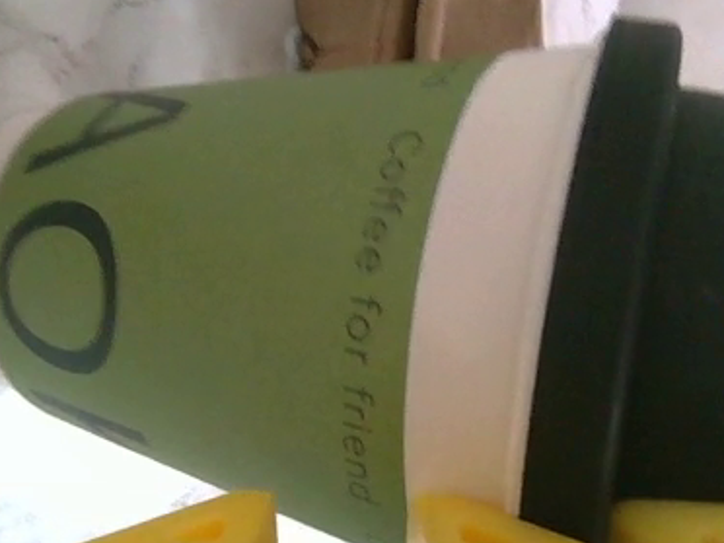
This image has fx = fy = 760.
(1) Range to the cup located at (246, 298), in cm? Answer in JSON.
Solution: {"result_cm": 9.9}
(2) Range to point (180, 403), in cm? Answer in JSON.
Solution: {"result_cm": 10.9}
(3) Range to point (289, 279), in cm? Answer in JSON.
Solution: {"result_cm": 9.5}
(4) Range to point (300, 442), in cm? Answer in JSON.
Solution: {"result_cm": 9.8}
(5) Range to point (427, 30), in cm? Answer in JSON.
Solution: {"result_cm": 18.4}
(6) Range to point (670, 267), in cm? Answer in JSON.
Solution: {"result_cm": 8.3}
